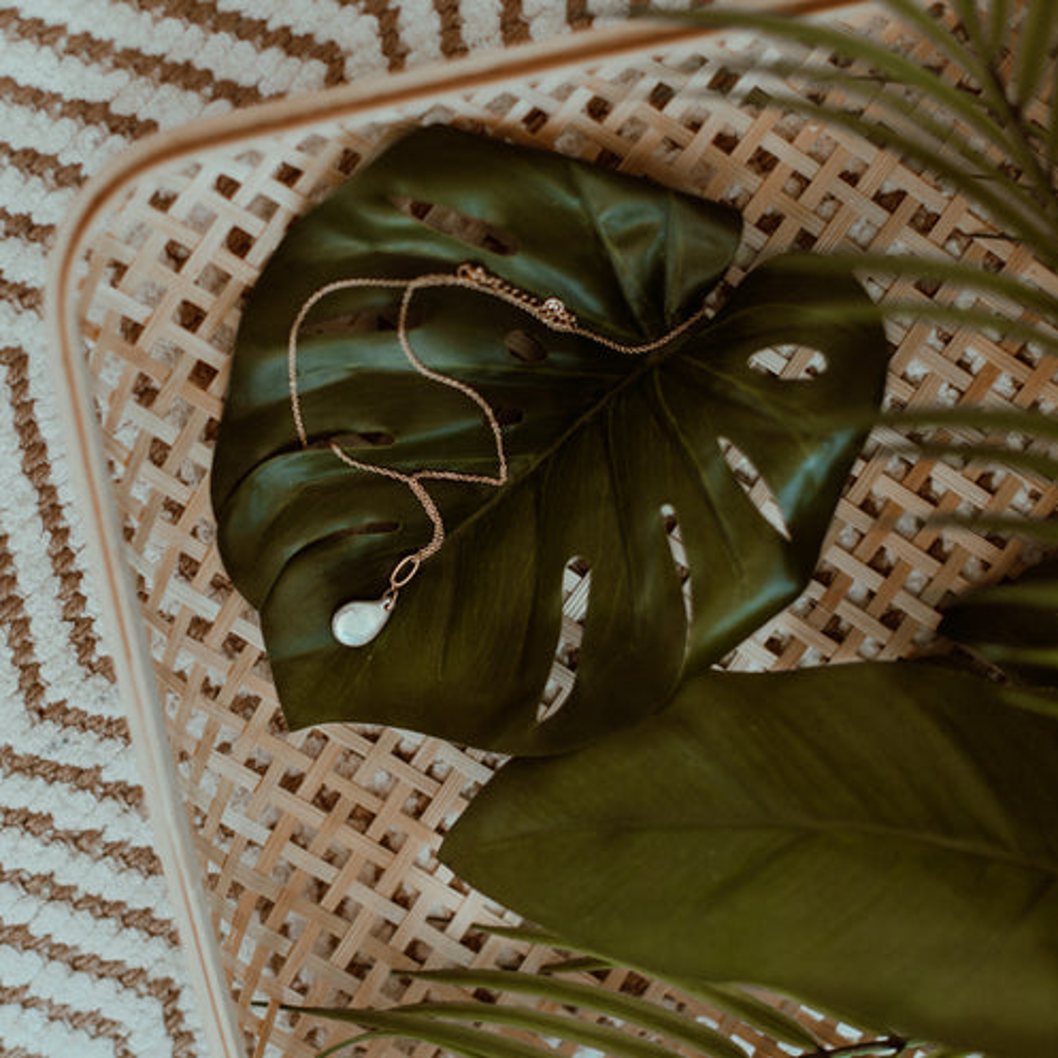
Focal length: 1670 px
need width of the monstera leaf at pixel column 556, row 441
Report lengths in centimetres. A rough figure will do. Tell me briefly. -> About 22 cm.
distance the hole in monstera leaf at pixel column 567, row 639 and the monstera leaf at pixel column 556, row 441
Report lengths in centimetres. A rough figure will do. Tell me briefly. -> I get 7 cm.
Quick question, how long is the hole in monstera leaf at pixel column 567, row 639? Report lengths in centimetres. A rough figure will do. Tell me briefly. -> That's around 6 cm.
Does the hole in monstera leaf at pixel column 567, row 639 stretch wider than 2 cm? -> No
